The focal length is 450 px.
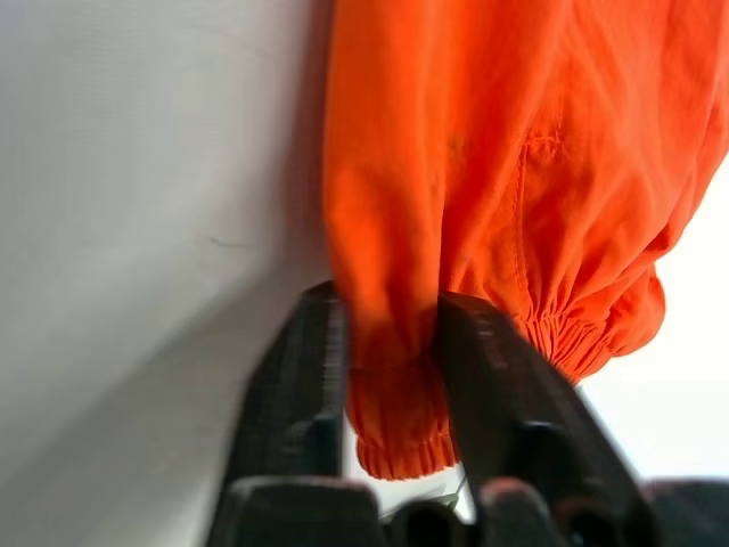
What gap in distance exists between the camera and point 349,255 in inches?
3.14

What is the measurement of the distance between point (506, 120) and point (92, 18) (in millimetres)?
73

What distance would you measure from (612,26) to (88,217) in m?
0.12

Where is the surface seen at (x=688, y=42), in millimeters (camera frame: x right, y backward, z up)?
(100, -136, 70)

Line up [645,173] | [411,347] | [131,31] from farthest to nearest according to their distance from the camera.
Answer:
1. [645,173]
2. [411,347]
3. [131,31]

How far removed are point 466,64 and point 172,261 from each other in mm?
67

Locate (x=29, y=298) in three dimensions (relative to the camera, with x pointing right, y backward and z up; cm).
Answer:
(-5.3, -7.1, -0.4)

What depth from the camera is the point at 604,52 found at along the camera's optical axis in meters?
0.10

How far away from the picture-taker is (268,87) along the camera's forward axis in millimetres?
79

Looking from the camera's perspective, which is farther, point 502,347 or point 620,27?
point 620,27

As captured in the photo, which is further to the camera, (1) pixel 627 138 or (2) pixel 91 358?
(1) pixel 627 138

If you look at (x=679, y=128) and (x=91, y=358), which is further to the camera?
(x=679, y=128)

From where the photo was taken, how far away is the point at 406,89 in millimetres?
73

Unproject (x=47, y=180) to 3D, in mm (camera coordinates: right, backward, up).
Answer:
(-46, -66, 13)

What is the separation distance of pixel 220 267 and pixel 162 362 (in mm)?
23

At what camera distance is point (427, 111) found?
0.267 ft

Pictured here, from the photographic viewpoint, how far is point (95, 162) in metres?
0.07

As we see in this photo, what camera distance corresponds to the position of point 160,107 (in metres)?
0.07

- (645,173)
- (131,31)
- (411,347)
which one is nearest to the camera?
(131,31)

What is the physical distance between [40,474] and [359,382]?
6.4 centimetres

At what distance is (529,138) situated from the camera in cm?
10.1

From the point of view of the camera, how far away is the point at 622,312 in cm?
15.0
